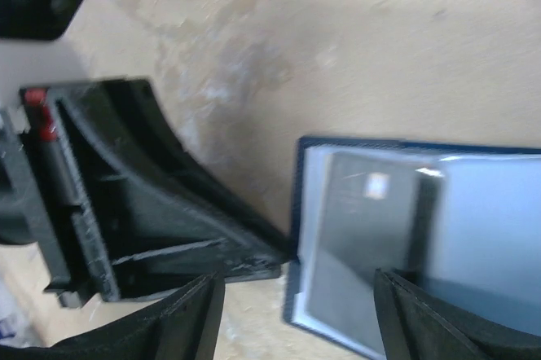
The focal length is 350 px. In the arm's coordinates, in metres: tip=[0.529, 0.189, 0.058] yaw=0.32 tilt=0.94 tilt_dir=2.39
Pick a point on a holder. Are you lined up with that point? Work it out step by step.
Holder: pixel (473, 212)
Where the gripper would land, going straight down: (338, 274)
Gap right in the image ≈ 0.064 m
Gap up in the image ≈ 0.030 m
Image right, in the arm's axes = (cos(yaw), sin(yaw)) = (cos(0.32), sin(0.32)) = (0.949, 0.315)
Image up, in the arm's axes = (-sin(yaw), cos(yaw)) = (-0.315, 0.949)
Move = gap right * image right + gap up * image up = 0.064 * (0.949, 0.315) + 0.030 * (-0.315, 0.949) = (0.051, 0.049) m
Target = tip + move = (0.529, 0.189) + (0.051, 0.049) = (0.580, 0.238) m
Length of the move = sqrt(0.051^2 + 0.049^2) = 0.071 m
Lined up (within 0.02 m)? 0.071 >= 0.02, so no
